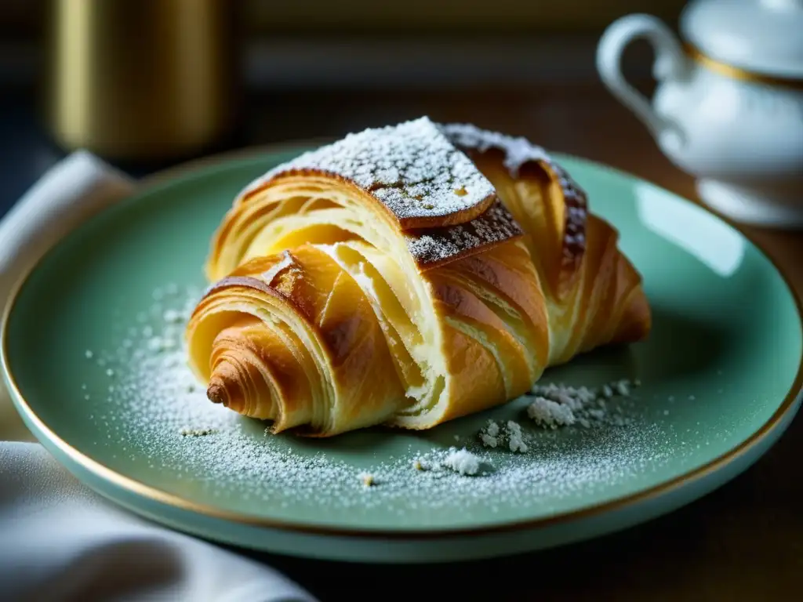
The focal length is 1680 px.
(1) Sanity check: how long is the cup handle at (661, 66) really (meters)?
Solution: around 0.045 meters
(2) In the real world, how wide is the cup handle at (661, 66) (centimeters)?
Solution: around 3.1 centimeters
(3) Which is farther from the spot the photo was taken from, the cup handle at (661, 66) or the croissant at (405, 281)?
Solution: the cup handle
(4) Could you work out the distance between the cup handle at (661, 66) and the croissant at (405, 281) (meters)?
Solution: around 0.198 meters
